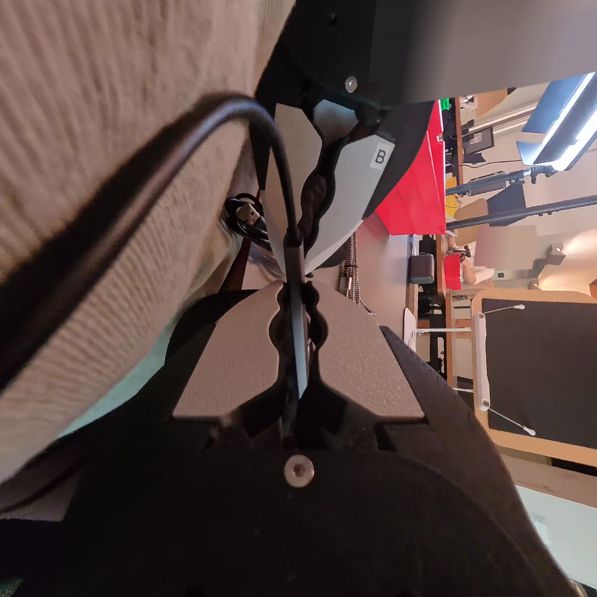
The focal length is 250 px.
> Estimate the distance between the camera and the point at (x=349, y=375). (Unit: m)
0.075
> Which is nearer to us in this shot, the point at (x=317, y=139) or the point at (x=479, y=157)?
point at (x=317, y=139)
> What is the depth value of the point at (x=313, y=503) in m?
0.045
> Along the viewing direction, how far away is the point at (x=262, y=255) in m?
0.197
